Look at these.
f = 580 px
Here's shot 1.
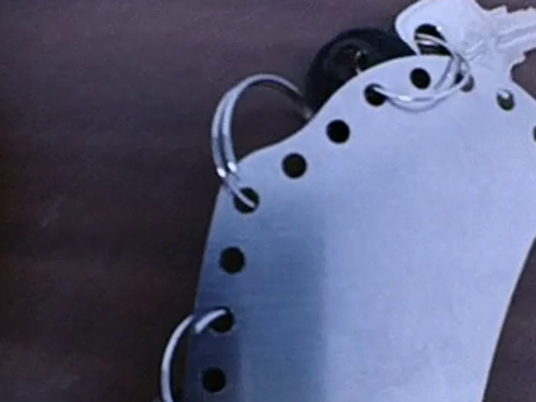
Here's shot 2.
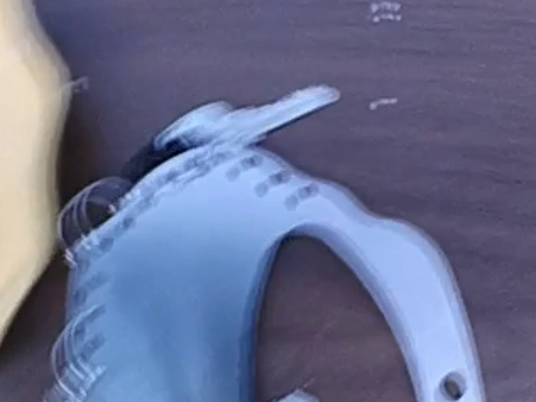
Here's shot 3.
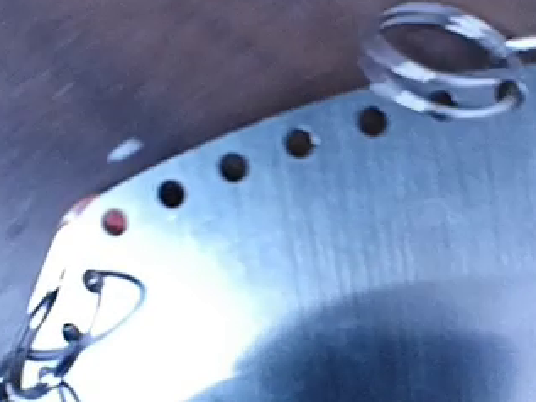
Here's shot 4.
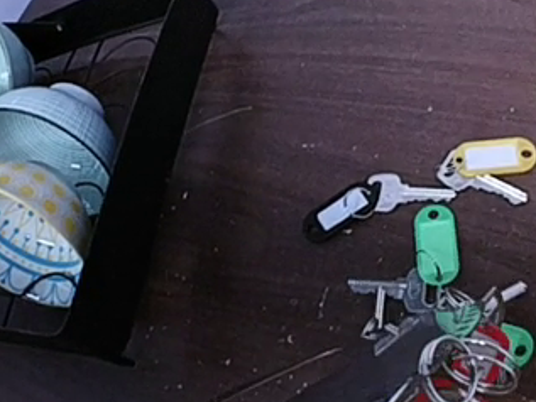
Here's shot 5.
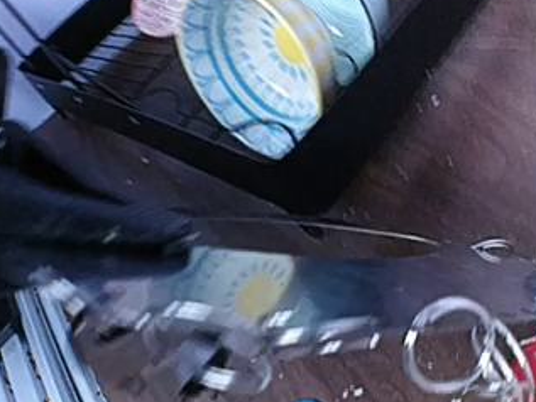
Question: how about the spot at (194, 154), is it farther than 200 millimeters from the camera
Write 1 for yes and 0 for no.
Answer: 1

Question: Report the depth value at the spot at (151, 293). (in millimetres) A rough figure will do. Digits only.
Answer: 110

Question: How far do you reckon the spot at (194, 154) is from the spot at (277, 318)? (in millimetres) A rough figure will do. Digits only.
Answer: 254

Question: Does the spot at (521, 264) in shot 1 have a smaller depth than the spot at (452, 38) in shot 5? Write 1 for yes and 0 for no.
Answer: 1

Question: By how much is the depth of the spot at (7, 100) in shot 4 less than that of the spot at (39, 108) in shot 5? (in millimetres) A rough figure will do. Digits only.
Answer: 320

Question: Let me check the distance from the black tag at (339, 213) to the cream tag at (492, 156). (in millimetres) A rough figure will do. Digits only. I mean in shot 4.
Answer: 95

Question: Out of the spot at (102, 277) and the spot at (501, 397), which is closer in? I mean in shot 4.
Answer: spot at (501, 397)

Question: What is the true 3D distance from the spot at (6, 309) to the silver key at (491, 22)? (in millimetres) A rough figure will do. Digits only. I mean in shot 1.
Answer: 110

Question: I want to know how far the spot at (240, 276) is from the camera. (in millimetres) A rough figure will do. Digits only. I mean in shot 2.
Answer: 173

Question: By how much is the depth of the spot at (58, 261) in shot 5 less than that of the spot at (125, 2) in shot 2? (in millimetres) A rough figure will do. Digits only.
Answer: 79

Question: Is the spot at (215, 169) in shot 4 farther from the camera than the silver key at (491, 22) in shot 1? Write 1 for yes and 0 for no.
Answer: 1

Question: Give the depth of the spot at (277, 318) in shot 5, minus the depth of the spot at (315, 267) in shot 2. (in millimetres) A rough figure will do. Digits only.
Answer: -70

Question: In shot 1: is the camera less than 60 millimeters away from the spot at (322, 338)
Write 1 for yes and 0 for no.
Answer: 0

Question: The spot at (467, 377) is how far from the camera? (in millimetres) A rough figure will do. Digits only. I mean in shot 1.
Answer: 95

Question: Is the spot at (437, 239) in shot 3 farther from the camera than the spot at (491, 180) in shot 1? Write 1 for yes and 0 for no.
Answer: 0

